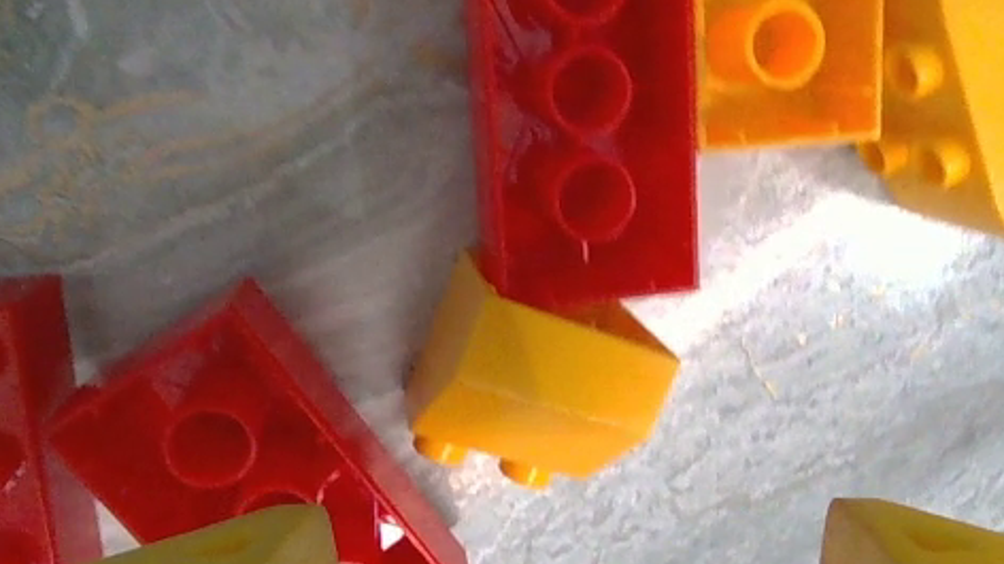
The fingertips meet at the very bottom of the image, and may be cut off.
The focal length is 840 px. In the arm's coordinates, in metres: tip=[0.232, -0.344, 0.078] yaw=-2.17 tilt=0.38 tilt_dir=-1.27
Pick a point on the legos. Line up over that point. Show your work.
Legos: pixel (581, 75)
Where the gripper would land: (522, 437)
Offset right in the image ≈ 0.011 m
Offset up in the image ≈ 0.053 m
Image right, in the arm's axes = (cos(yaw), sin(yaw)) = (cos(-2.17), sin(-2.17)) = (-0.564, -0.826)
Image up, in the arm's axes = (-sin(yaw), cos(yaw)) = (0.826, -0.564)
Move = offset right · image right + offset up · image up = 0.011 · (-0.564, -0.826) + 0.053 · (0.826, -0.564) = (0.038, -0.039) m
Target = tip + move = (0.232, -0.344) + (0.038, -0.039) = (0.270, -0.383) m
Length of the move = √(0.038² + (-0.039)²) = 0.054 m
Lined up to begin with (within 0.02 m)? 0.054 ≥ 0.02, so no
